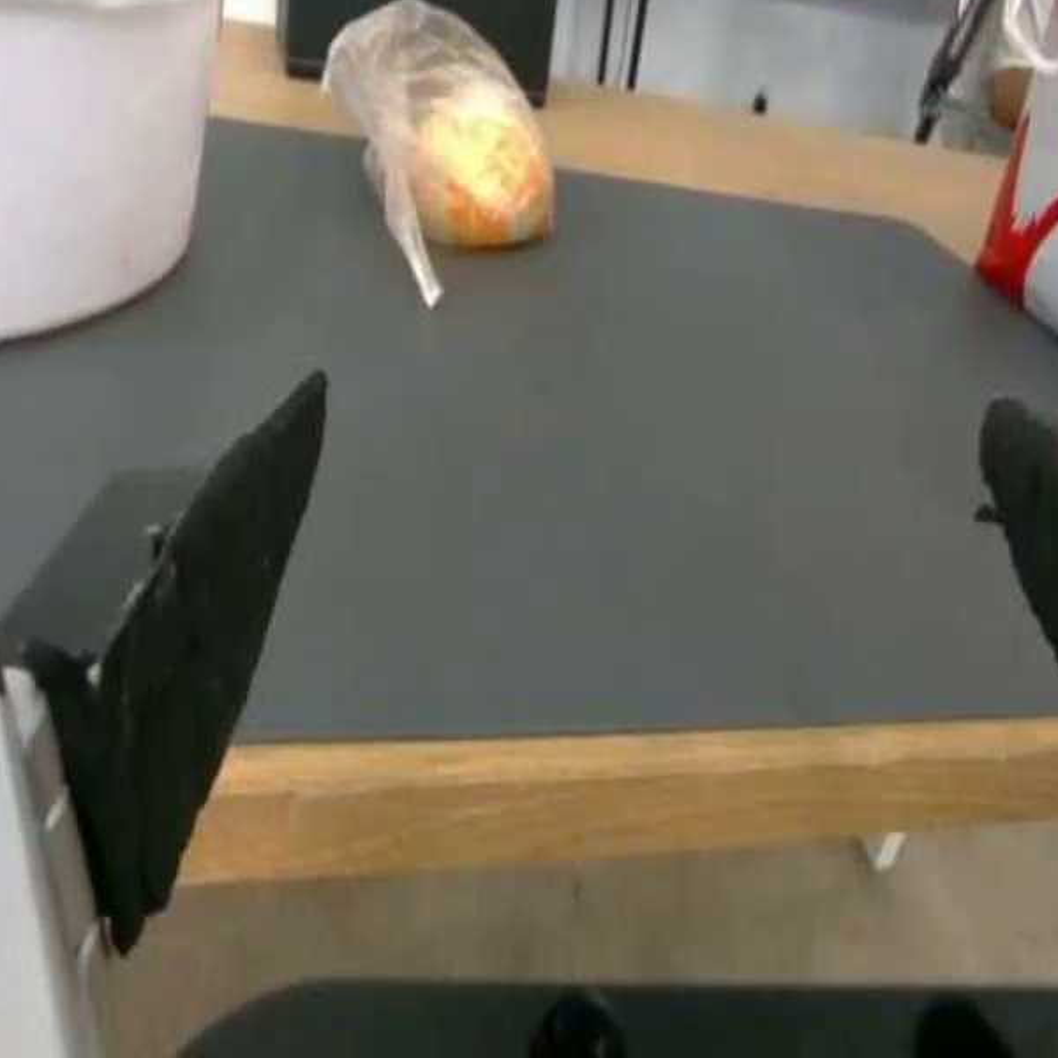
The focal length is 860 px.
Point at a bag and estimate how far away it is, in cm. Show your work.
Position in the image: (459, 164)
Opposite edges: (371, 174), (524, 97)
Span in pixels = √((524 - 371)² + (174 - 97)²) = 171 px
Real span ≈ 8.0 cm
Depth = focal length × real span / span in pixels = 860 × 8.0 / 171 = 40.2 cm
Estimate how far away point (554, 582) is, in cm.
24.4
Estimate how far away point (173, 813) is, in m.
0.089
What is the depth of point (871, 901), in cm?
133.3
